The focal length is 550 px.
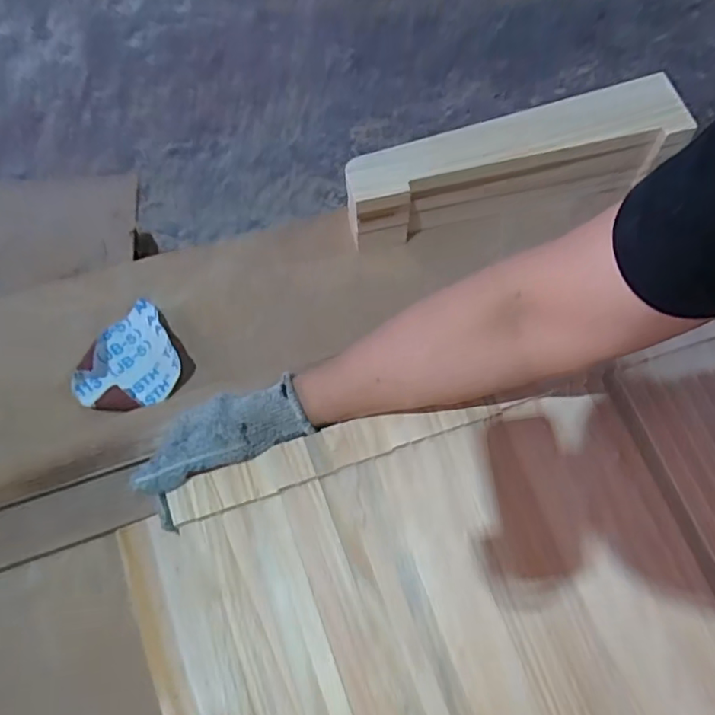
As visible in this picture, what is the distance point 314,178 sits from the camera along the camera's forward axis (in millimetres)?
1656

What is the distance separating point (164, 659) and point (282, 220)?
1.371 metres

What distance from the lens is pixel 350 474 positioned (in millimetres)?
410

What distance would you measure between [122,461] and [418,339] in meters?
0.283

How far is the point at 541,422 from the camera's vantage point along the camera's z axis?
1.379ft

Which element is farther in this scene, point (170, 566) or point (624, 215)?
point (170, 566)

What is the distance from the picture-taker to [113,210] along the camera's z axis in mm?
1081

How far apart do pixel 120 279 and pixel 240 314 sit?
12.2cm

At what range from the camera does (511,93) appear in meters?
1.859

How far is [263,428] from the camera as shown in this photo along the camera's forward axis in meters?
0.409

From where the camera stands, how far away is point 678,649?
34.7 cm

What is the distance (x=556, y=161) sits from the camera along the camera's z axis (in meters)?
0.559

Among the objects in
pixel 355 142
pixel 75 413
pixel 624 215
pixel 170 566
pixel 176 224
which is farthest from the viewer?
pixel 355 142

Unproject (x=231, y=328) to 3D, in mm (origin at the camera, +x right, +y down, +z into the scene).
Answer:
(-121, -24, 565)

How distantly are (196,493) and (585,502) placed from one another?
0.953ft

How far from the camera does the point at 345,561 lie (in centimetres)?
38.5

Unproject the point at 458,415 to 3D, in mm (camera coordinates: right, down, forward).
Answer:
(79, 47, 421)

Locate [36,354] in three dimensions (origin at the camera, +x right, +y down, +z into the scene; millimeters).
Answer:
(-303, 3, 562)

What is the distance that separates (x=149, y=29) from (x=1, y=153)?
63.6 cm

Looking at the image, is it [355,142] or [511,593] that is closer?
[511,593]

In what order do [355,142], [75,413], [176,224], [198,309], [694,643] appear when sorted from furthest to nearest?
[355,142] > [176,224] > [198,309] > [75,413] > [694,643]

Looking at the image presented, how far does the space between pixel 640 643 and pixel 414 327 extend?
27.9 cm

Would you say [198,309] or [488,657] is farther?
[198,309]
